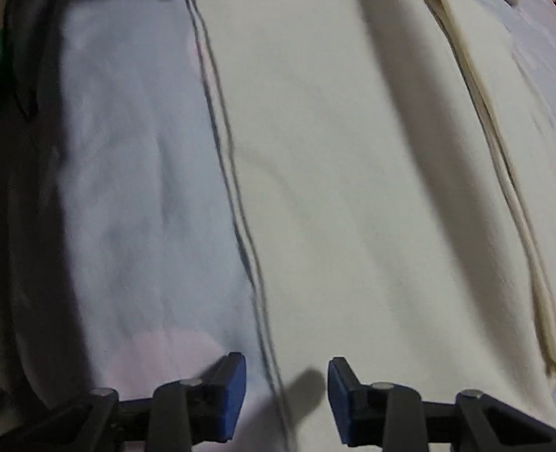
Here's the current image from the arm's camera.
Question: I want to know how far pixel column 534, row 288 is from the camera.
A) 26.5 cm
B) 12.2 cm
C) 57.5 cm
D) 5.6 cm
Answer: A

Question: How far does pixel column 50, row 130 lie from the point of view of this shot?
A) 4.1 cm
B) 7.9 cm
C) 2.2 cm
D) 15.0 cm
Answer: D

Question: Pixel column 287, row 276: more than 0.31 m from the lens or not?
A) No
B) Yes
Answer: A

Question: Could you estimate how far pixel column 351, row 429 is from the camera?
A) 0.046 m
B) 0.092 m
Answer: B

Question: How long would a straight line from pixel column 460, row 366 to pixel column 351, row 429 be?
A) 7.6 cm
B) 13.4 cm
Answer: B

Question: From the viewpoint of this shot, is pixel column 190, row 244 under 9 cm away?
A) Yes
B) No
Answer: B

